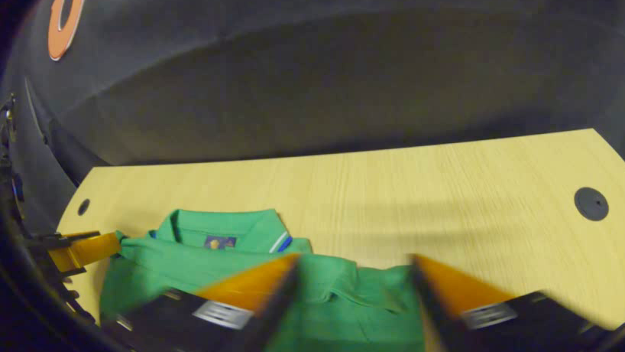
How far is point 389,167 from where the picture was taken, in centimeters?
Maybe 26.2 centimeters.
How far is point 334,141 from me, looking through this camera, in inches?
Depth: 11.8 inches.
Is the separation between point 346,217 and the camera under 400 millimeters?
Yep.
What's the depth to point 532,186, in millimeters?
The depth is 180 millimeters.
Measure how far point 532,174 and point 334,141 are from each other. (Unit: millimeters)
Estimated: 247 millimeters.
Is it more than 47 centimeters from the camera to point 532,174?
Nope.
